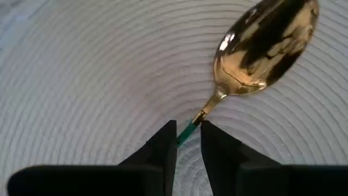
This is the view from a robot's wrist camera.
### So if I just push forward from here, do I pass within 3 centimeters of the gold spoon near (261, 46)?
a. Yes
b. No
b. No

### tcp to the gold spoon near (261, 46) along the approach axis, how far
1.3 centimeters

